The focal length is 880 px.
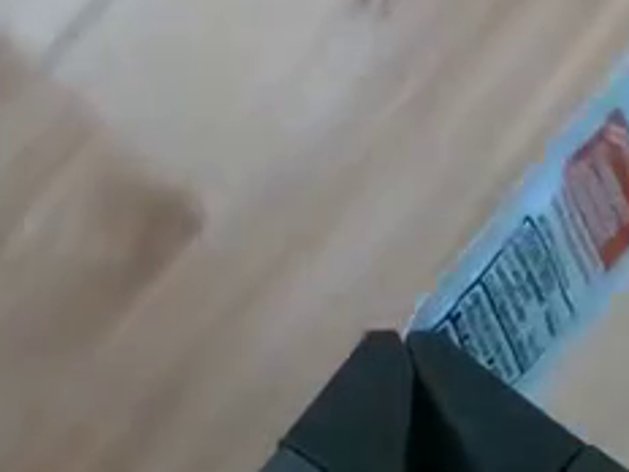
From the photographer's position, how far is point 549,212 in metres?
0.15

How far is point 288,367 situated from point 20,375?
0.130 feet

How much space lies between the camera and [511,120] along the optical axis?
5.91 inches

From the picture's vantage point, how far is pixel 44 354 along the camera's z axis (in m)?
0.13

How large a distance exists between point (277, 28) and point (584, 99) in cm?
5.6

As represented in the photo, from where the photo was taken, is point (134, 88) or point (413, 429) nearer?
point (413, 429)

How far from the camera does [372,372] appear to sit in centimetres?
9.1

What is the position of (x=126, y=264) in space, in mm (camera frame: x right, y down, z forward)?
(-28, 4, 133)

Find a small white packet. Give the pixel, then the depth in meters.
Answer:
(570, 245), 0.150 meters

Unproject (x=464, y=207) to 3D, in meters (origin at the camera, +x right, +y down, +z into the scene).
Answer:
(0.025, -0.005, 0.147)

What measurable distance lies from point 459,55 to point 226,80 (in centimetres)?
4.0

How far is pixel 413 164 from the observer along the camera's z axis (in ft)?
0.48

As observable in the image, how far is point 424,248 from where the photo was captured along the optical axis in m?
0.14

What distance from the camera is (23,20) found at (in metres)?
0.13

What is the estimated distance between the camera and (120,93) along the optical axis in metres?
0.14

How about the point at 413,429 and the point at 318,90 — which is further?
the point at 318,90
